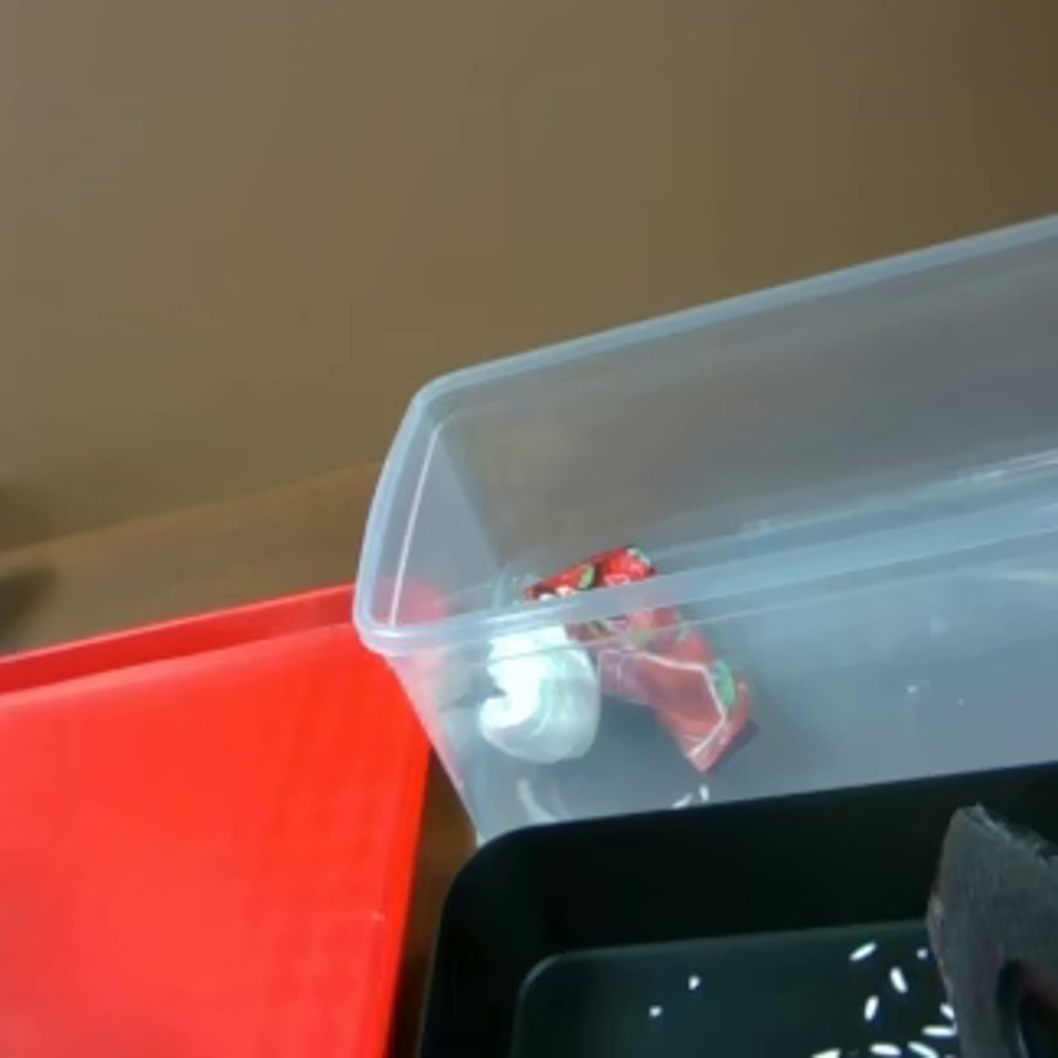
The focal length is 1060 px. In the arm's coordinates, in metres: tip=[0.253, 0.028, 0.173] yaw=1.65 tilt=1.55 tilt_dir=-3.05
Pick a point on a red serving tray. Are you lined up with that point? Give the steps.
Red serving tray: pixel (155, 778)
Going straight down, the gripper lands: below the image
Offset right in the image ≈ -0.177 m
Offset up in the image ≈ 0.262 m
Image right, in the arm's axes = (cos(yaw), sin(yaw)) = (cos(1.65), sin(1.65)) = (-0.079, 0.997)
Image up, in the arm's axes = (-sin(yaw), cos(yaw)) = (-0.997, -0.079)
Move = offset right · image right + offset up · image up = -0.177 · (-0.079, 0.997) + 0.262 · (-0.997, -0.079) = (-0.247, -0.197) m
Goal = tip + move = (0.253, 0.028) + (-0.247, -0.197) = (0.006, -0.169) m
Distance to move = √((-0.247)² + (-0.197)²) = 0.316 m
Lined up (within 0.02 m)? 0.316 ≥ 0.02, so no
